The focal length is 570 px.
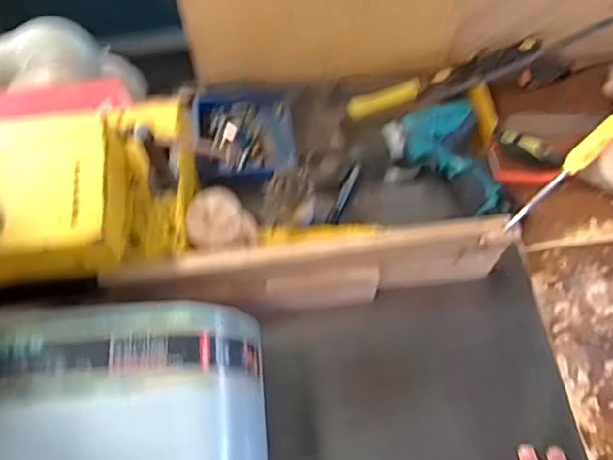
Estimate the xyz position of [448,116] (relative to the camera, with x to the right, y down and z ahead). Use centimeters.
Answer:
(19.8, -15.8, 79.9)

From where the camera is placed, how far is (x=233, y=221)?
655mm

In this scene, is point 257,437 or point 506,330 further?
point 506,330

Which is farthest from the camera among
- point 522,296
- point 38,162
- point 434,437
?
point 522,296

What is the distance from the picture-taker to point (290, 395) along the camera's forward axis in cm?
71.3

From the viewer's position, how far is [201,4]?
2.380 feet

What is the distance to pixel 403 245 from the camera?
663 mm

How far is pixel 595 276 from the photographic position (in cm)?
76.8

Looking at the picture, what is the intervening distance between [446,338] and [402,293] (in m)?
0.075

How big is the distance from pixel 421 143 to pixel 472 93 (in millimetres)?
134

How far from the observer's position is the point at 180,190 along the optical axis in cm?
66.4

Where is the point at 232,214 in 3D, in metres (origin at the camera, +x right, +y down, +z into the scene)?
(-0.086, -0.017, 0.655)

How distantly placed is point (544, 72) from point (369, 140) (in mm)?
317

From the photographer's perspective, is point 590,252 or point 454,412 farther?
point 590,252

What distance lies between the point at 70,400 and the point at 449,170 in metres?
0.556

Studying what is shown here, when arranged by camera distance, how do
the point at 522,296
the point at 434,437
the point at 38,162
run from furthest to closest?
1. the point at 522,296
2. the point at 434,437
3. the point at 38,162

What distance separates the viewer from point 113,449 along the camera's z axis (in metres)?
0.523

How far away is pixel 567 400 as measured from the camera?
0.700 meters

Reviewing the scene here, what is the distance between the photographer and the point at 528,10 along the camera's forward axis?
83.9 cm

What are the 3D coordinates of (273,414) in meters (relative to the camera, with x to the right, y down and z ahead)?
(-0.039, 0.217, 0.668)

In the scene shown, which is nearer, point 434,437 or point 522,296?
point 434,437

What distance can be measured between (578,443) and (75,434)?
55.7 cm

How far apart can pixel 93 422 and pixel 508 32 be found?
2.536 ft
